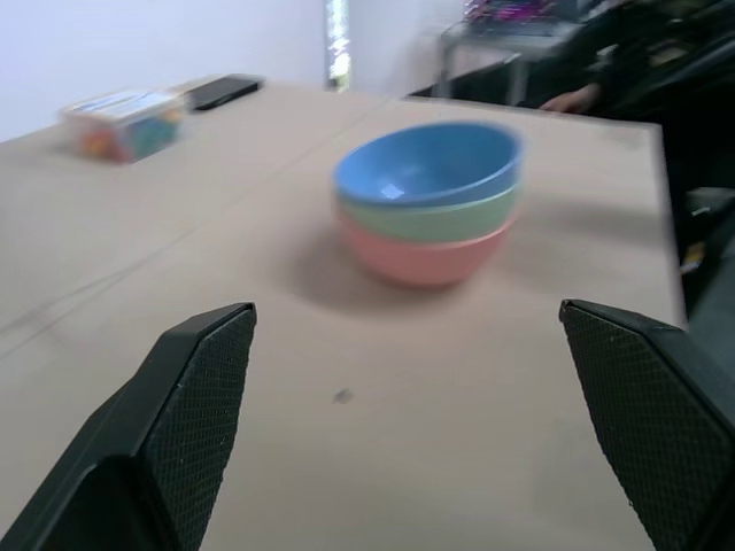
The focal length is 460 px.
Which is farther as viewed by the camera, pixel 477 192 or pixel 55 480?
pixel 477 192

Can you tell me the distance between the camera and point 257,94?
80.5 centimetres

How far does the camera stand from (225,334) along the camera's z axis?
84 millimetres

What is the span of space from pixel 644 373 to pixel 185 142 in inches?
25.95

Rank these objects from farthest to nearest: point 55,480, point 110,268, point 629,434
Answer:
point 110,268 > point 629,434 > point 55,480

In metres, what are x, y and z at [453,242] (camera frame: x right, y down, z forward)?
(0.056, -0.023, 0.296)

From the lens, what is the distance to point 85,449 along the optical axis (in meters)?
0.057

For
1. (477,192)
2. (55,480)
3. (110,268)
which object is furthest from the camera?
(110,268)

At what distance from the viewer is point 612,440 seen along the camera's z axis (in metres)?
0.081

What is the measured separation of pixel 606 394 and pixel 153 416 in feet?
0.253

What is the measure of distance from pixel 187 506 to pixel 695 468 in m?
0.072

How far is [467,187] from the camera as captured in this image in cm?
27.7

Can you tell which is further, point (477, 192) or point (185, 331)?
point (477, 192)

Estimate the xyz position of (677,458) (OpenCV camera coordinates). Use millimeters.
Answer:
(45, 26, 65)

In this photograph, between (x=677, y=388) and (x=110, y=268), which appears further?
(x=110, y=268)

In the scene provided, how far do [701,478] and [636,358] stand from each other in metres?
0.020

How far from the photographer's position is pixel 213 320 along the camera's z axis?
0.085m

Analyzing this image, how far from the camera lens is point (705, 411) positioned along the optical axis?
6.0 cm

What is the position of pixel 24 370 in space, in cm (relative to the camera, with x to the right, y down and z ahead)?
(-22.5, 6.1, 29.2)

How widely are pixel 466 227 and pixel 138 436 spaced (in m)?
0.257

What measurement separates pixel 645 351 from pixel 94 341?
1.106 ft

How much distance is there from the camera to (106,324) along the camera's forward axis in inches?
12.81

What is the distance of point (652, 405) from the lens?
0.230ft
